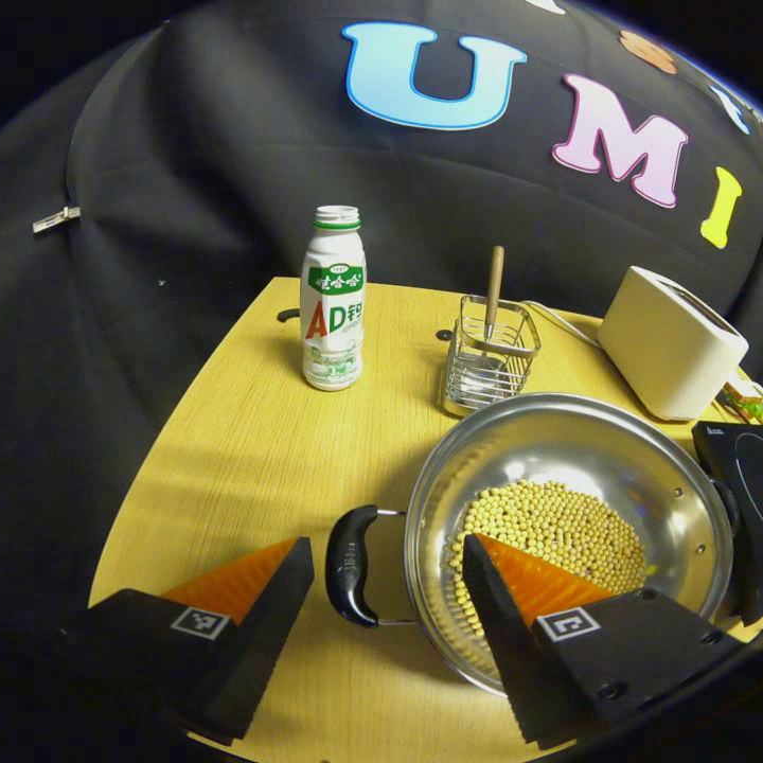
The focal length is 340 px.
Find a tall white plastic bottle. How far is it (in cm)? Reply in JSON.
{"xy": [335, 258], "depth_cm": 25.1}
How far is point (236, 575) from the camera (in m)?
0.10
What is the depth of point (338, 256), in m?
0.25
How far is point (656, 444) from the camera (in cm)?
22.6
